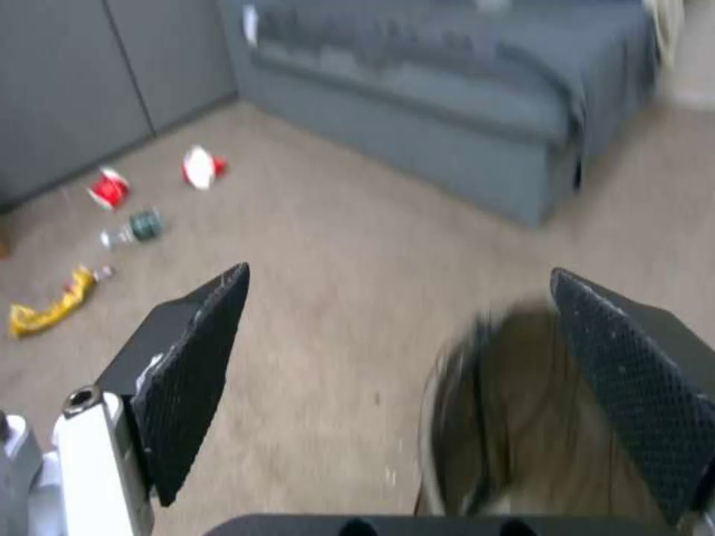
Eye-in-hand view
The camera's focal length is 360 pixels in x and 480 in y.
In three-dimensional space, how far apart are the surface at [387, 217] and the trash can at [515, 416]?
about 56.7 cm

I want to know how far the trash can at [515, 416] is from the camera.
about 42.6 cm

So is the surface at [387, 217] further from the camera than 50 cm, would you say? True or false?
true

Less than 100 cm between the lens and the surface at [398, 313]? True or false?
true

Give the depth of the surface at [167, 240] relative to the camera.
about 100.2 cm

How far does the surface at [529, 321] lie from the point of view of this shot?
about 36.2 cm

